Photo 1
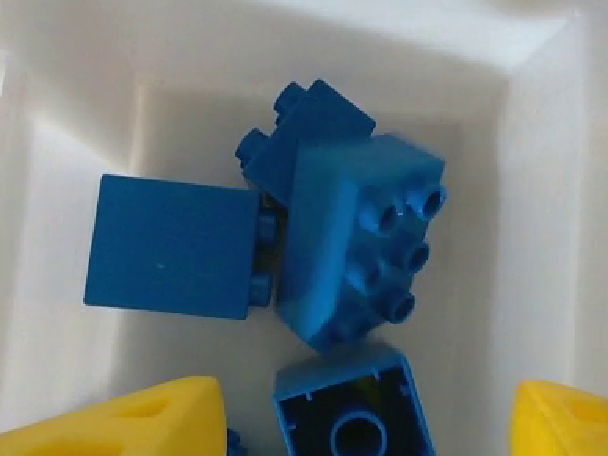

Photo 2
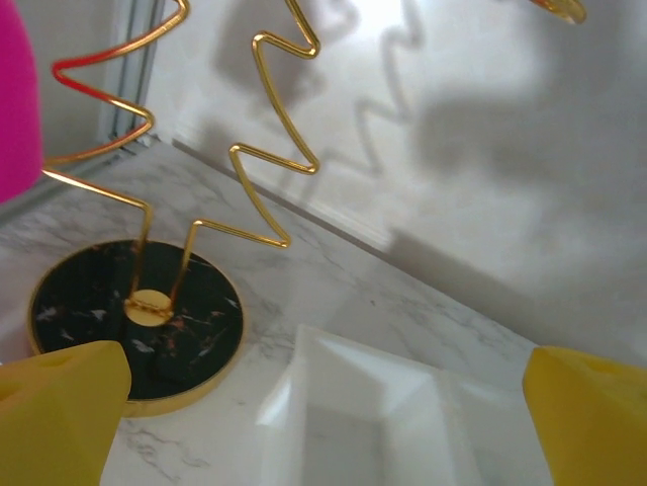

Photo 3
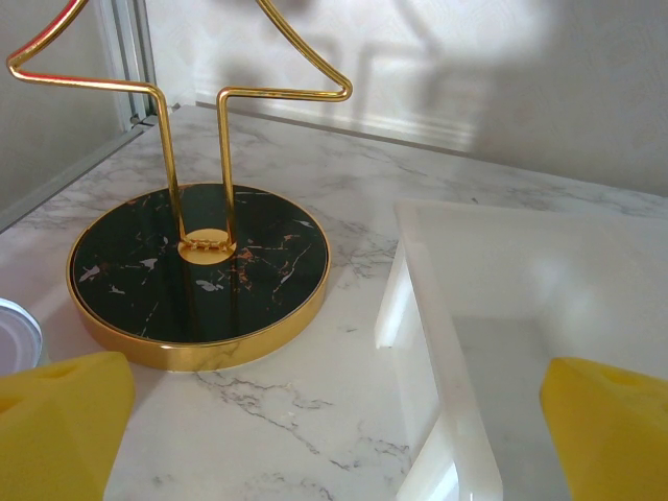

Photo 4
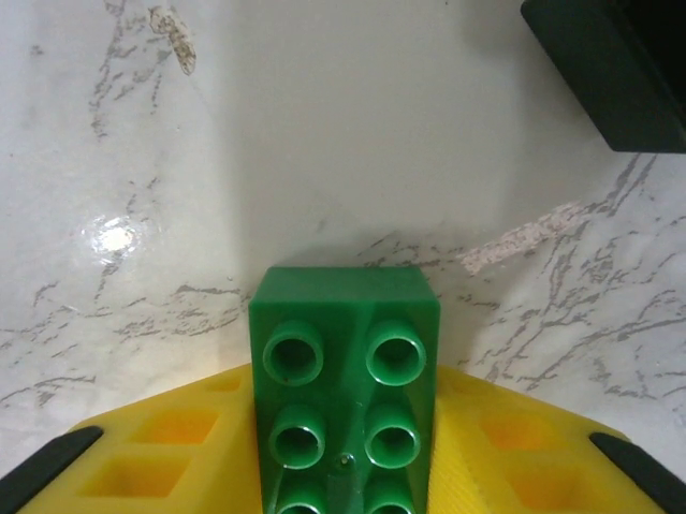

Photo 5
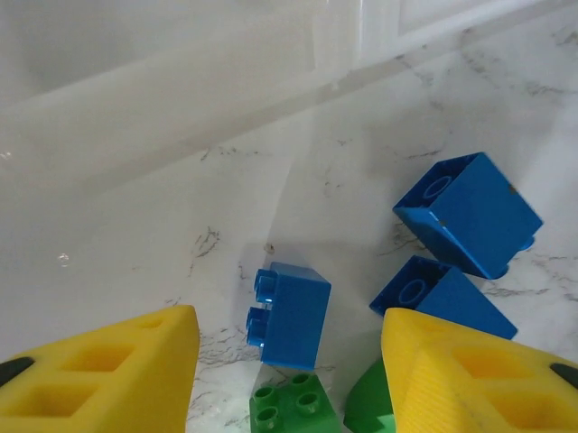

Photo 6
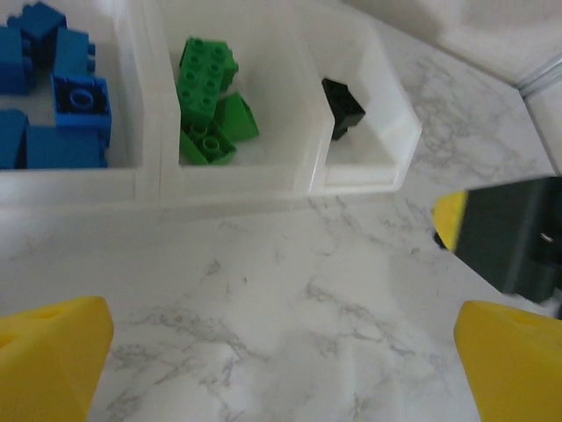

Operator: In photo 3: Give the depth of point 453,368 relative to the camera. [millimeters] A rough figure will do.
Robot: 137 millimeters
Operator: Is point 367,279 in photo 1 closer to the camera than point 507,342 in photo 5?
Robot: no
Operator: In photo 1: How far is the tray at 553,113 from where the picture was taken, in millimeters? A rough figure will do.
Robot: 122 millimeters
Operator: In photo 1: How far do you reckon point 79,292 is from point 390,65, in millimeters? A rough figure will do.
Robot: 92 millimeters
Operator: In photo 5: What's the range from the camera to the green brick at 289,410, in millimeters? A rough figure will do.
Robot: 134 millimeters
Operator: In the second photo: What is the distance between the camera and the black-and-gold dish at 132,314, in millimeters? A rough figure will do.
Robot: 296 millimeters
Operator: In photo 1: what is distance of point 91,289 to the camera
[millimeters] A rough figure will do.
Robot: 151 millimeters
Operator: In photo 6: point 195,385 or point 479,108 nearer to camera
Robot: point 195,385
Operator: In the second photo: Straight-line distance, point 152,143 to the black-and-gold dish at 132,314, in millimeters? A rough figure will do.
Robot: 296 millimeters
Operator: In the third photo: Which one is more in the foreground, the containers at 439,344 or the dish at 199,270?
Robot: the containers
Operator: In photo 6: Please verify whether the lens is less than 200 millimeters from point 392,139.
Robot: no
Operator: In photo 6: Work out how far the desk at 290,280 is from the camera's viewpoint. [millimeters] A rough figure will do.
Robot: 287 millimeters
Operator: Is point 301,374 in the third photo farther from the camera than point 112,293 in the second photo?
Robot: no
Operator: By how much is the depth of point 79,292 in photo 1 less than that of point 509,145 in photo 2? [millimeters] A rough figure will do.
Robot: 287 millimeters
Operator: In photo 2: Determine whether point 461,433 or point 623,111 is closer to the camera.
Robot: point 461,433
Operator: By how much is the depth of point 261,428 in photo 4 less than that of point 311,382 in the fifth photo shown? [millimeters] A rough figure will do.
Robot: 69 millimeters
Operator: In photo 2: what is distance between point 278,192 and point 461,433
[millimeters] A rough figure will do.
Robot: 375 millimeters
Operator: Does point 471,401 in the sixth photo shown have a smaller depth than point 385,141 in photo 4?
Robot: no
